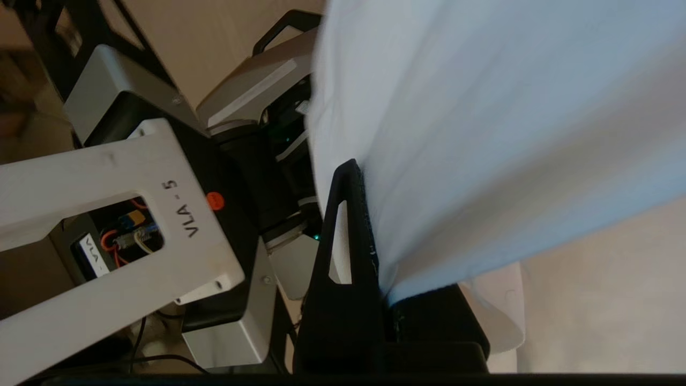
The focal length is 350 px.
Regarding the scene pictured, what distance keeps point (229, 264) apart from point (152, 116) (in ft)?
0.61

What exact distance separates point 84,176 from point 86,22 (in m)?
0.20

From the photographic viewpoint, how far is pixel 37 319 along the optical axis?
0.804 feet

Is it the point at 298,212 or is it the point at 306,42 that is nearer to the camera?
the point at 298,212

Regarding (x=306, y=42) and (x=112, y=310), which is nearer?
(x=112, y=310)

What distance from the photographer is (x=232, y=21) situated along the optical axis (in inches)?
44.21

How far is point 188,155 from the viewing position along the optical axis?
1.248 feet

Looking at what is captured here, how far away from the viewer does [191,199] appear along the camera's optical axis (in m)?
0.36

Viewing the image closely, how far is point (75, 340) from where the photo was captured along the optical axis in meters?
0.26

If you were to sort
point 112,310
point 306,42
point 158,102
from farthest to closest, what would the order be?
1. point 306,42
2. point 158,102
3. point 112,310

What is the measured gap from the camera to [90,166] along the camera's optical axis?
0.30 metres

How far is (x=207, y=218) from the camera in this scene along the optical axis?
368 mm

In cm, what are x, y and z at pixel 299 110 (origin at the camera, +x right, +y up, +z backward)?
(-9.7, 18.4, -75.9)

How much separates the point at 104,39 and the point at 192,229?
0.23 metres

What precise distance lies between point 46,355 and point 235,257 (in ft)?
0.55

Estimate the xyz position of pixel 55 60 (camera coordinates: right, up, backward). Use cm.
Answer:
(-35.1, 16.3, -41.8)

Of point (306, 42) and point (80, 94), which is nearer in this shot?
point (80, 94)

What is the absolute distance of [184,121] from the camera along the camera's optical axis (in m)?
0.39

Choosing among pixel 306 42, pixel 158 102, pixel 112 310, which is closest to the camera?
pixel 112 310

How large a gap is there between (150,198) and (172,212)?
0.079ft

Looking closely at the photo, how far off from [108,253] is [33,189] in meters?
0.18

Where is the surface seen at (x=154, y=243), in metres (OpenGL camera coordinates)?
(-0.229, -0.060, -0.417)

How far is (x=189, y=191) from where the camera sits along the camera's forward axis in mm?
365
